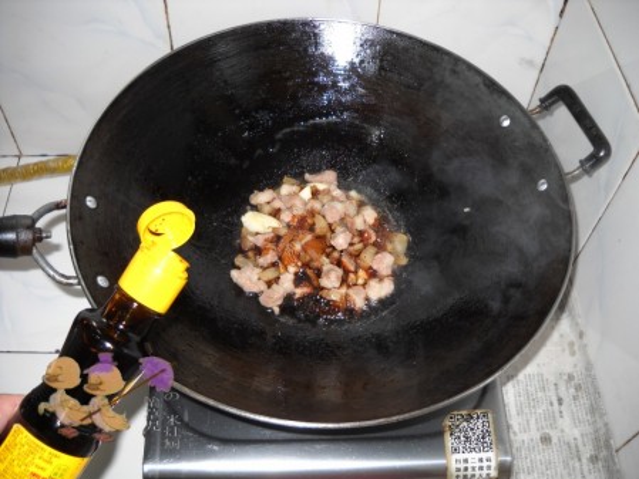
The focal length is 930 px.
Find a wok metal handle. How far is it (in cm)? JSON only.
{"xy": [584, 125], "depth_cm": 76.4}
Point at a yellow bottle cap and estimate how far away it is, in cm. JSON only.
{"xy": [160, 256], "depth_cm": 56.3}
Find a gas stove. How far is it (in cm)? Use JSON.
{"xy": [326, 451], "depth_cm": 69.4}
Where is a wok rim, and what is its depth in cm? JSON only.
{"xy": [347, 422], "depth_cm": 62.4}
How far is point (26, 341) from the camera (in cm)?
89.7
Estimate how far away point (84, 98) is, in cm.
93.7
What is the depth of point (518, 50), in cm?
88.8
